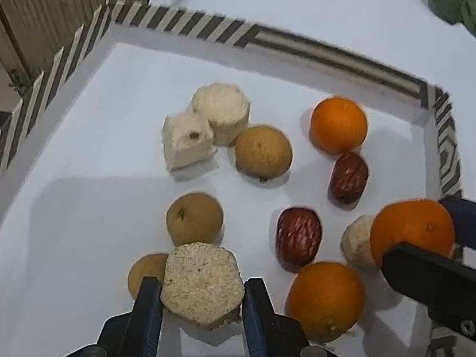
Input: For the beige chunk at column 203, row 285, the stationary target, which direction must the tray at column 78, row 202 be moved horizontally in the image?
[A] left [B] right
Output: B
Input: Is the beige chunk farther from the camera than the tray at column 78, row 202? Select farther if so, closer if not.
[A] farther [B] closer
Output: B
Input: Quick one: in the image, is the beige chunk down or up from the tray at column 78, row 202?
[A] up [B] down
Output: B
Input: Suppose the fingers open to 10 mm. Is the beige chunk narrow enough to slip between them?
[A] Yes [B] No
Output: B
